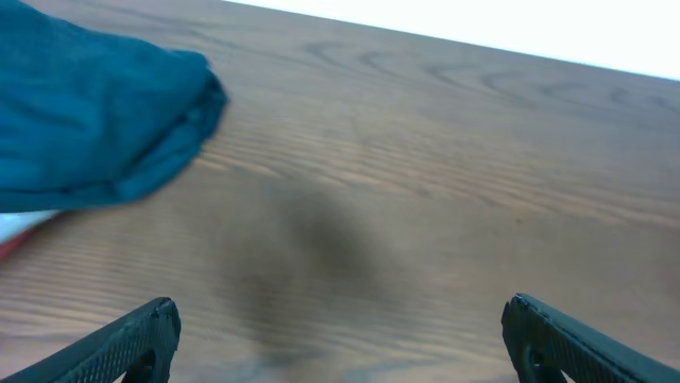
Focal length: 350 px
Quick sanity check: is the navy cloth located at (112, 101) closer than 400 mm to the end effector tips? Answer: yep
